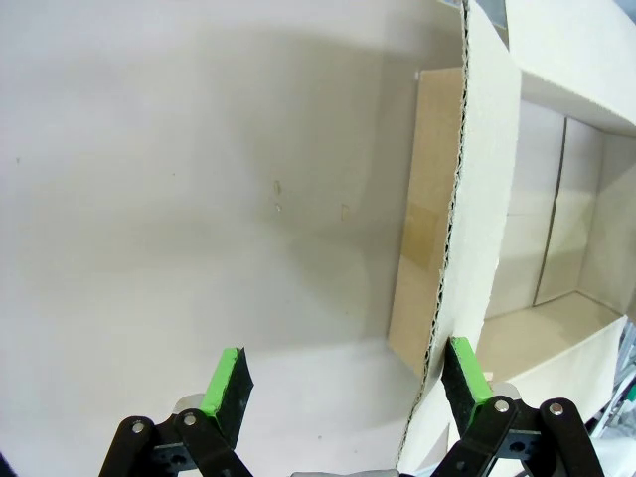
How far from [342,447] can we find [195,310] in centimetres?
24.9

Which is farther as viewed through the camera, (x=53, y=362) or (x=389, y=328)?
(x=389, y=328)

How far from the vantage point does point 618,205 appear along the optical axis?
1.207 feet

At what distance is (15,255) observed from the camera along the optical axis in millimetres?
197

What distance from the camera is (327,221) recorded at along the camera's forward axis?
274 mm

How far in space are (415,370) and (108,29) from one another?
13.62 inches

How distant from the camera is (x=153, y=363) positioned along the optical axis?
0.261 meters

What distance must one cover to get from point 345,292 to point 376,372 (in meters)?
0.106

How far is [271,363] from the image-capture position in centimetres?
29.8

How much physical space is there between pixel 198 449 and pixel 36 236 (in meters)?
0.215

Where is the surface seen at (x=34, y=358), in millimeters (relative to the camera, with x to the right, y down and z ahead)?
(-235, 95, 222)

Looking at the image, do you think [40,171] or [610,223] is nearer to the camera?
[40,171]

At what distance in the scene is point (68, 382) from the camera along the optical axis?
239 millimetres

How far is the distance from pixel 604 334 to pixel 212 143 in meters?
0.485

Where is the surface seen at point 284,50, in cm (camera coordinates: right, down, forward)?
(-2.3, -13.2, 22.2)

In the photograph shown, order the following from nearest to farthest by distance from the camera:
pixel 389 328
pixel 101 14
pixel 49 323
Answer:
pixel 101 14 → pixel 49 323 → pixel 389 328

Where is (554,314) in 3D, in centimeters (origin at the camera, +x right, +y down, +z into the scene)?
(29.7, 8.9, 38.1)

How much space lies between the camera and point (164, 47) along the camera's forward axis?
195 millimetres

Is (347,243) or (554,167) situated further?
(554,167)

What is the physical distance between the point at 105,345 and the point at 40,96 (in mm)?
191

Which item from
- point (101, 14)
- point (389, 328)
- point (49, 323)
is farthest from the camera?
point (389, 328)

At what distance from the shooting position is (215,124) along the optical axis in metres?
0.224

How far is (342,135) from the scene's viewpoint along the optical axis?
0.840 ft
